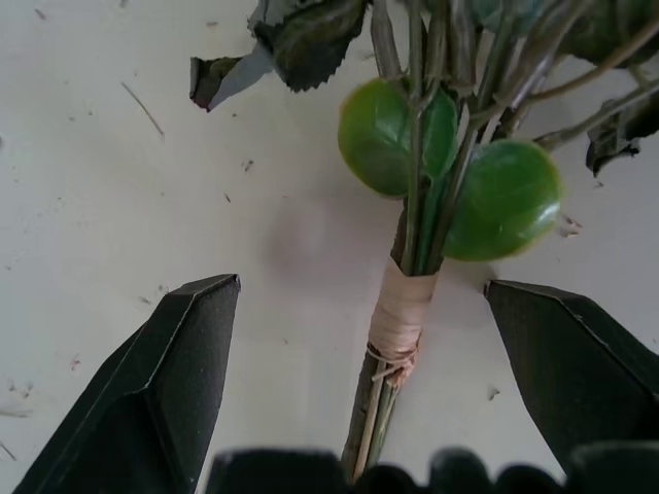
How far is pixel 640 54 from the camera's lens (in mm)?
82

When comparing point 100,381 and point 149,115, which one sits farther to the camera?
point 149,115

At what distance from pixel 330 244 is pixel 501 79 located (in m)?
0.059

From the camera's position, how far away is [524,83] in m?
0.079

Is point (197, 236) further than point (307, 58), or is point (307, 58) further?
point (197, 236)

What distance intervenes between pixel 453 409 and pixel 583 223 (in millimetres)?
60

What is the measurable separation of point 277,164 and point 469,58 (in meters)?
0.057

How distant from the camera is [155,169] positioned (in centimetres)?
12.2

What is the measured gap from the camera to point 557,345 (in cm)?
7.8

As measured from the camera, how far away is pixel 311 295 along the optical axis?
4.73 inches

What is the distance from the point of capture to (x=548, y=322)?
0.269 feet

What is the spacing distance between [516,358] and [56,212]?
0.466 ft

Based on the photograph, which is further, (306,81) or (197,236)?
(197,236)

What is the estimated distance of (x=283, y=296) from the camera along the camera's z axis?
0.122 metres

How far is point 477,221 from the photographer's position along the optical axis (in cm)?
8.1

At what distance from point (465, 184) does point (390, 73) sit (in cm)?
2.7

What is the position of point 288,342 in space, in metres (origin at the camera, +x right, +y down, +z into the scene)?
(-0.011, 0.029, 0.124)

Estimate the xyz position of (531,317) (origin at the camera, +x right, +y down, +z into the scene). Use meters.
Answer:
(0.045, 0.015, 0.088)

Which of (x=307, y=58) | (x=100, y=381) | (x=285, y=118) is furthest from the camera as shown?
(x=285, y=118)

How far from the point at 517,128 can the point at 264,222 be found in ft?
0.227

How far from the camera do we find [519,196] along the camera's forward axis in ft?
0.255

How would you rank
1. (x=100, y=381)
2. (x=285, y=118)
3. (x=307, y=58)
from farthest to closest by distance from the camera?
(x=285, y=118) > (x=307, y=58) > (x=100, y=381)

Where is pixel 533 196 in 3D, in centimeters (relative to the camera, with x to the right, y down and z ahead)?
(4.0, -1.0, 7.7)
